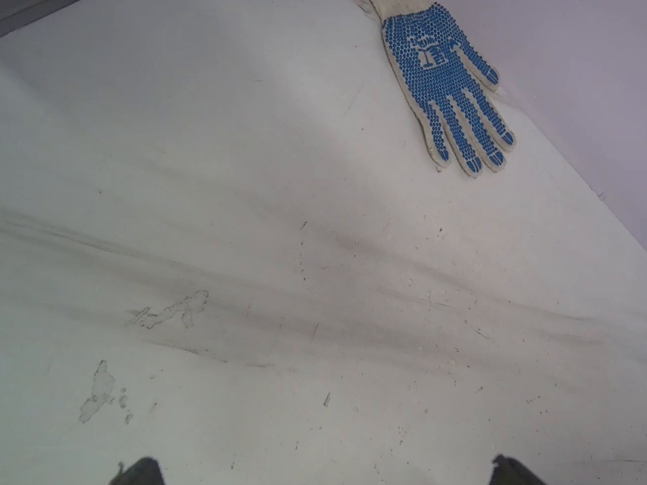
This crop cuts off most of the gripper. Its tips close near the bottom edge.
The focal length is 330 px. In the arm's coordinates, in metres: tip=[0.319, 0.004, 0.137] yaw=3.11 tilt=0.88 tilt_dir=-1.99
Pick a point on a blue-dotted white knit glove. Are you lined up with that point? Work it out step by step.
Blue-dotted white knit glove: pixel (434, 59)
Spot straight below the gripper: (249, 441)
Gap right in the picture ~ 0.160 m
Gap up in the picture ~ 0.339 m
Picture right, in the arm's axes = (cos(yaw), sin(yaw)) = (cos(3.11), sin(3.11)) = (-1.000, 0.032)
Picture up, in the arm's axes = (-sin(yaw), cos(yaw)) = (-0.032, -1.000)
Move = gap right * picture right + gap up * picture up = 0.160 * (-1.000, 0.032) + 0.339 * (-0.032, -1.000) = (-0.171, -0.334) m
Target = tip + move = (0.319, 0.004) + (-0.171, -0.334) = (0.148, -0.330) m
Length of the move = sqrt((-0.171)**2 + (-0.334)**2) = 0.375 m
Lined up (within 0.02 m)? 0.375 >= 0.02, so no
